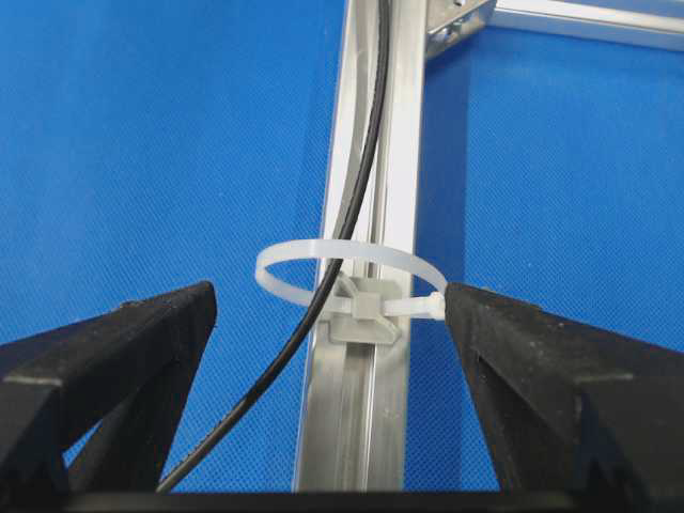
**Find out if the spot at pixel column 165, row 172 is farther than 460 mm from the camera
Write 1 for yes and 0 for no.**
0

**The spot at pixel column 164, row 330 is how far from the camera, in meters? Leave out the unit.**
0.122

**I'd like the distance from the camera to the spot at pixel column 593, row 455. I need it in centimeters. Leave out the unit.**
7.9

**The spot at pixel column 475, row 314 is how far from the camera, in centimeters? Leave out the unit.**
13.4

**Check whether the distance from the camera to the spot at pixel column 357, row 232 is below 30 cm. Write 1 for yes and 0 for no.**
1

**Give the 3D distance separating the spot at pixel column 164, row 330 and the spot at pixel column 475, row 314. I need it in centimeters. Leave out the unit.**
5.8

